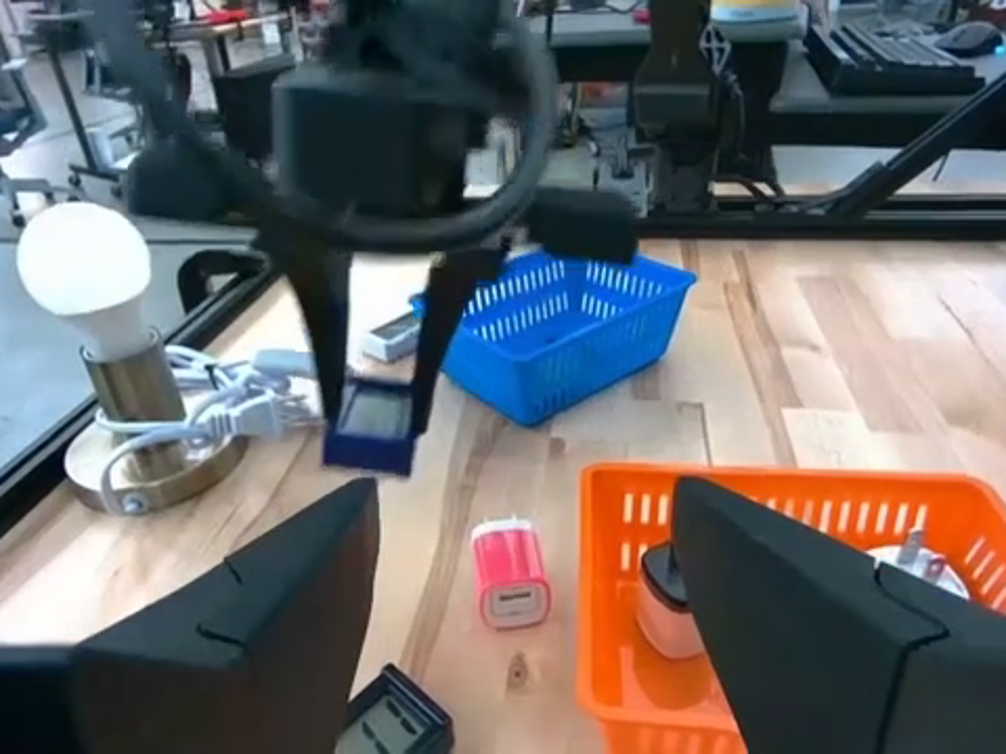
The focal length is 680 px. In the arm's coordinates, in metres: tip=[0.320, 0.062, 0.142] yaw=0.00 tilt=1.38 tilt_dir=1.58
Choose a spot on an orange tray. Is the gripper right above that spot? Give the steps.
Orange tray: at (981, 533)
Spot straight below the gripper: below the image
Gap right in the image ~ 0.166 m
Gap up in the image ~ 0.095 m
Image right, in the arm's axes = (cos(yaw), sin(yaw)) = (cos(0.00), sin(0.00)) = (1.000, 0.000)
Image up, in the arm's axes = (-sin(yaw), cos(yaw)) = (0.000, 1.000)
Move = gap right * image right + gap up * image up = 0.166 * (1.000, 0.000) + 0.095 * (0.000, 1.000) = (0.166, 0.095) m
New position = tip + move = (0.320, 0.062) + (0.166, 0.095) = (0.486, 0.157) m
Distance to move = sqrt(0.166**2 + 0.095**2) = 0.191 m
Lined up (within 0.02 m)? 0.191 >= 0.02, so no
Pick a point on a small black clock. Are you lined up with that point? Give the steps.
Small black clock: at (401, 723)
Spot straight below the gripper: below the image
Gap right in the image ~ -0.045 m
Gap up in the image ~ 0.056 m
Image right, in the arm's axes = (cos(yaw), sin(yaw)) = (cos(0.00), sin(0.00)) = (1.000, 0.000)
Image up, in the arm's axes = (-sin(yaw), cos(yaw)) = (0.000, 1.000)
Move = gap right * image right + gap up * image up = -0.045 * (1.000, 0.000) + 0.056 * (0.000, 1.000) = (-0.045, 0.056) m
New position = tip + move = (0.320, 0.062) + (-0.045, 0.056) = (0.275, 0.118) m
Distance to move = sqrt((-0.045)**2 + 0.056**2) = 0.072 m
Lined up (within 0.02 m)? 0.072 >= 0.02, so no
